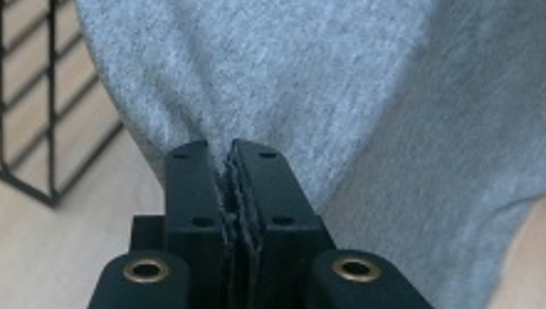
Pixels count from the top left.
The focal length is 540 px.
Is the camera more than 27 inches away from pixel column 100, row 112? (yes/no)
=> No.
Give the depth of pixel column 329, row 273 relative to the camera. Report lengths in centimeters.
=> Somewhere near 7.6 centimeters.
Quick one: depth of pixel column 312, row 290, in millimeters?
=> That's 76 millimeters.
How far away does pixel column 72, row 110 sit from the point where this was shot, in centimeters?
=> Depth: 27.9 centimeters.
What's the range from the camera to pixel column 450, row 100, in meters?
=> The camera is 0.200 meters from pixel column 450, row 100.
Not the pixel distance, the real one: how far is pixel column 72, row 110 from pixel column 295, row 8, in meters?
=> That's roughly 0.160 meters.
